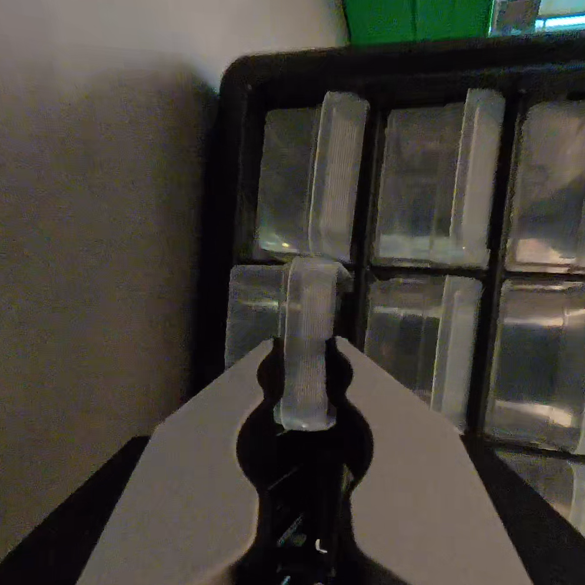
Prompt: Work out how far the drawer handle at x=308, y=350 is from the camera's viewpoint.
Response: Somewhere near 151 millimeters.

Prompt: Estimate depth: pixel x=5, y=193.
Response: Around 113 millimeters.

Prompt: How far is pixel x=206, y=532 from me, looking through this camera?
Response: 68 millimeters, roughly.

